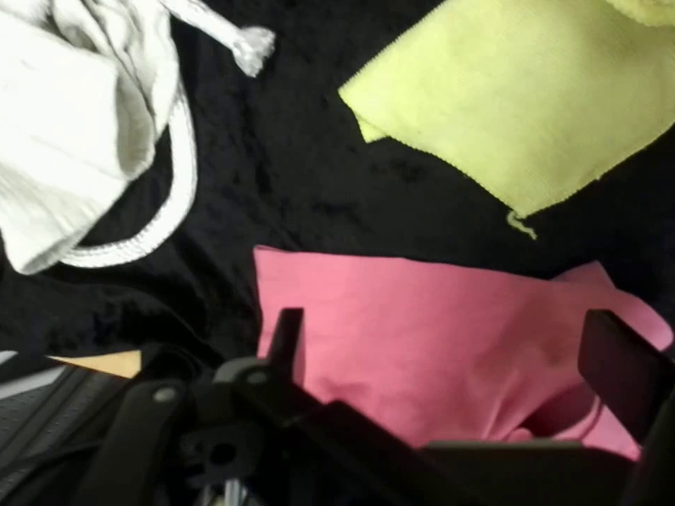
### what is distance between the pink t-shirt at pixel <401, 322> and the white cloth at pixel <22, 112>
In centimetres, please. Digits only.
23.6

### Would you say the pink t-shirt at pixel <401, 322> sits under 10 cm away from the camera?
no

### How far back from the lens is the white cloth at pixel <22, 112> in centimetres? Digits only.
27.2

